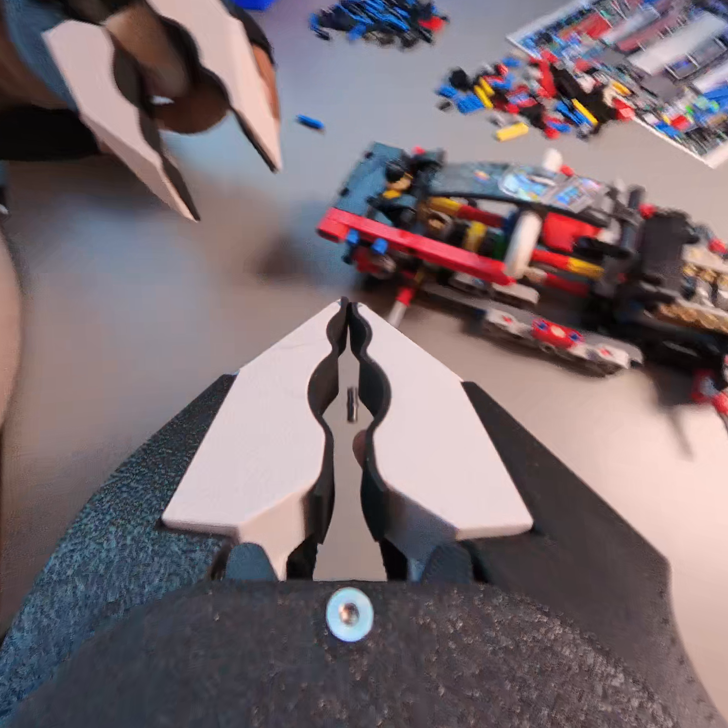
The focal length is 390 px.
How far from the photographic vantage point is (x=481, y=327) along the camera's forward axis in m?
0.23

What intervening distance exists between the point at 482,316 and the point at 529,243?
5.9cm

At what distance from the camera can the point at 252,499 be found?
0.07 metres

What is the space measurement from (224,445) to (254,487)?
0.040ft

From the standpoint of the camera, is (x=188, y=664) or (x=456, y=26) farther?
(x=456, y=26)

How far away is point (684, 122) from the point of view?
0.28 meters

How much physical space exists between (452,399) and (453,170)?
0.15 metres

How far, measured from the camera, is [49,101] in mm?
264

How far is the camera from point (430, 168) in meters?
0.21

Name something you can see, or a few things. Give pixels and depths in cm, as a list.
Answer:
- instruction booklet (693, 51): 30.7 cm

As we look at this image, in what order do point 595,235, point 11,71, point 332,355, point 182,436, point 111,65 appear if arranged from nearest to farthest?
1. point 182,436
2. point 332,355
3. point 111,65
4. point 595,235
5. point 11,71

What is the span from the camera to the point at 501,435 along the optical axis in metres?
0.08

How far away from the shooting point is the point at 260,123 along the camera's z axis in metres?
0.17

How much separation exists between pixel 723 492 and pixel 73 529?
0.806 feet

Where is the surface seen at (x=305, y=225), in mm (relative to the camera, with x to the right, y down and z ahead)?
(-41, -98, 265)

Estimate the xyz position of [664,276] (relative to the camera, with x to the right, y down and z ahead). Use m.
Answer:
(0.132, -0.040, 0.174)

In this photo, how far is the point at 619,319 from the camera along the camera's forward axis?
0.20m

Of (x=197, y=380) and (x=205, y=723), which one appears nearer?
(x=205, y=723)
